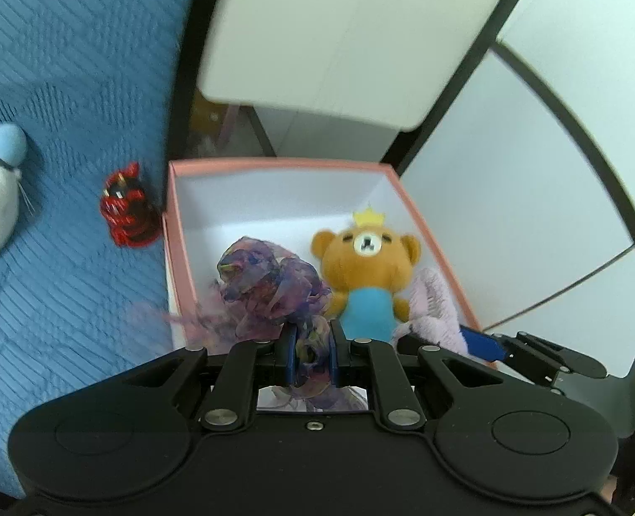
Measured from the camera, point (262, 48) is 0.240 m away.
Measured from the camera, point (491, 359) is 0.192 m away.
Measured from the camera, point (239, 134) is 1.050 m away.
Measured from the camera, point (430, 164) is 0.514 m away.
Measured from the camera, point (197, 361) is 0.085 m away.
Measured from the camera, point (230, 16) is 0.200 m away.
